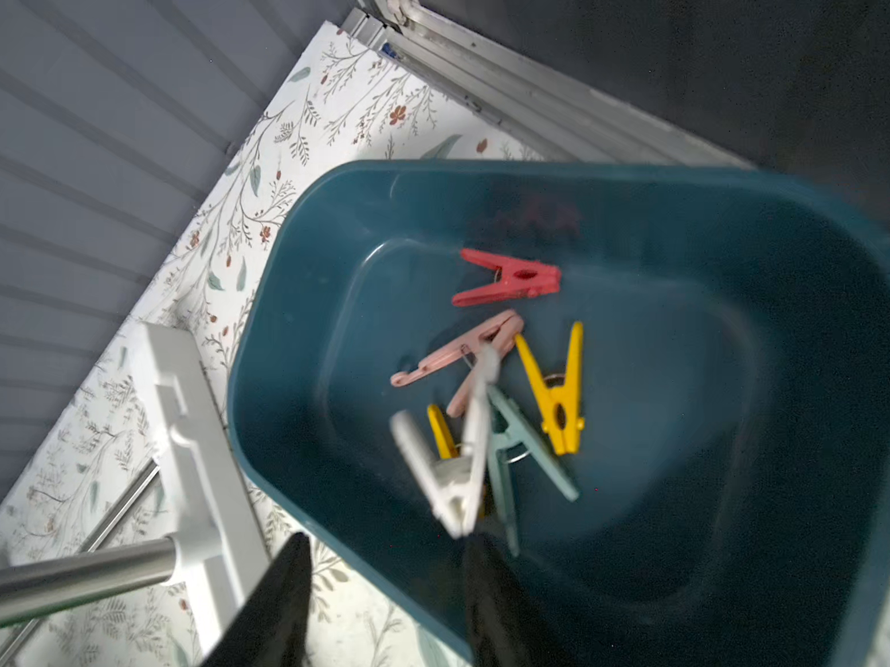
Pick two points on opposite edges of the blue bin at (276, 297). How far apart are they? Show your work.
Physical size ≈ 13.4 cm
Edge pixels: (574, 655), (592, 164)
Size in the image = √((592 - 574)² + (655 - 164)²) = 491 px
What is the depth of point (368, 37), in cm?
32.8
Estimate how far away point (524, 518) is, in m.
0.18
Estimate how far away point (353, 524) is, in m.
0.18
